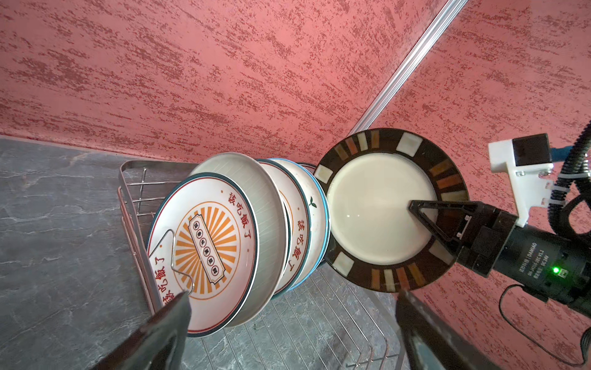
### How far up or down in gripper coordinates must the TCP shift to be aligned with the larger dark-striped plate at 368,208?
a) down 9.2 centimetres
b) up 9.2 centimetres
a

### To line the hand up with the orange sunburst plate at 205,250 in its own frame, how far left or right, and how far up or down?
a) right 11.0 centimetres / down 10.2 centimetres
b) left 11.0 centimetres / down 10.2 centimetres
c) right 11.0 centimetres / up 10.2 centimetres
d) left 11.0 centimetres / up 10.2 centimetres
b

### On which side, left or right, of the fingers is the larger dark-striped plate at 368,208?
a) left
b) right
b

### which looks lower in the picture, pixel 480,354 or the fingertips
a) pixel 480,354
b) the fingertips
a

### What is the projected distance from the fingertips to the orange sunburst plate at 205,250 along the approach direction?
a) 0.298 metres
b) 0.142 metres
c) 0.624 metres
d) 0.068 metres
b

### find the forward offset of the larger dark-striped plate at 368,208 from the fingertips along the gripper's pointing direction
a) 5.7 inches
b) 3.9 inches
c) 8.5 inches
c

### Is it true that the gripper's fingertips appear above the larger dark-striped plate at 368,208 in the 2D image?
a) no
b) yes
a

